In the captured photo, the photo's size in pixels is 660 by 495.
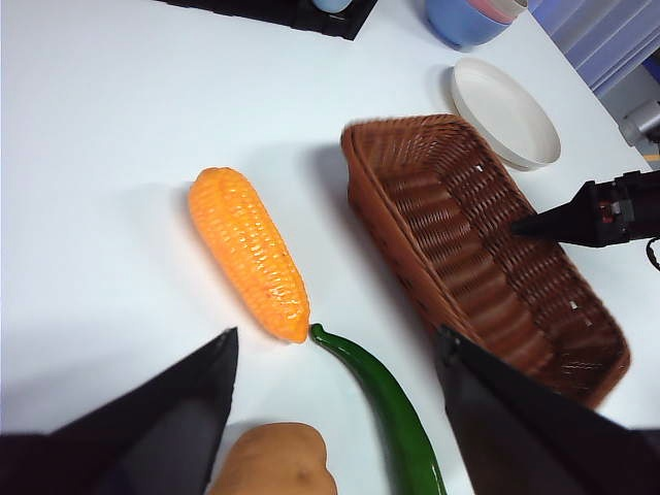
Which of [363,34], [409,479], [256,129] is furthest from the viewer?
[363,34]

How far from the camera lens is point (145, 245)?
12.63 inches

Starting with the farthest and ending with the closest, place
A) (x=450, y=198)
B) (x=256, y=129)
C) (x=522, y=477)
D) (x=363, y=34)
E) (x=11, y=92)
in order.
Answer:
(x=363, y=34) > (x=450, y=198) > (x=256, y=129) > (x=11, y=92) > (x=522, y=477)

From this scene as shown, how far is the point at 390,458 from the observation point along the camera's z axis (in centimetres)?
32.2

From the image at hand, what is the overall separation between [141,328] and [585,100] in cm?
96.0

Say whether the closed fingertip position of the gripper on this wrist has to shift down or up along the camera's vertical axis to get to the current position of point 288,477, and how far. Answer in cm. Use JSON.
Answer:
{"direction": "down", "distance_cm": 8.3}

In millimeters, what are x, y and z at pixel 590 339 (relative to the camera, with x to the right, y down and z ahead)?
(222, 81, 414)

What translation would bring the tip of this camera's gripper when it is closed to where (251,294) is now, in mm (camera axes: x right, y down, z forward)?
(-56, 3, 172)

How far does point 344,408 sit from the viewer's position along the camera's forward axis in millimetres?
329

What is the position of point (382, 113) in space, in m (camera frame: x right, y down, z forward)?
(0.052, -0.157, 0.548)

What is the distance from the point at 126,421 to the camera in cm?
8.2

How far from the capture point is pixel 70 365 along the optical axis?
0.862 ft

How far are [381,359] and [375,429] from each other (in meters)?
0.053

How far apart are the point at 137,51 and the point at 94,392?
29.5cm

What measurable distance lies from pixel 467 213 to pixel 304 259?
0.652ft

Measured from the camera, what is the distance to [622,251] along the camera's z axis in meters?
0.675

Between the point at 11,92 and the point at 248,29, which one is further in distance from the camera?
the point at 248,29

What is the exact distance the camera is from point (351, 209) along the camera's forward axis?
0.437 metres

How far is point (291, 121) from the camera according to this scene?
0.461 metres

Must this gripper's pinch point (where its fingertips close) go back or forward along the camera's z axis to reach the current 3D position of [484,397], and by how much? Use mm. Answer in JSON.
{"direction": "back", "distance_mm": 33}

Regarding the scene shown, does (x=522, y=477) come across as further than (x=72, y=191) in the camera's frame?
No

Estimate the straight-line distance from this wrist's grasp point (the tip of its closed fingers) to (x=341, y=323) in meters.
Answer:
0.235

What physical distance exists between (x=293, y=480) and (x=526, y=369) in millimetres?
261

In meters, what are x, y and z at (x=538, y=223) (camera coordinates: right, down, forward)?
(0.185, -0.023, 0.434)

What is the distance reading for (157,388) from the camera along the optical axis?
94 mm

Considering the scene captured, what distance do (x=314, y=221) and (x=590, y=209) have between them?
23.1cm

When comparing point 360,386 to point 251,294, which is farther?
point 360,386
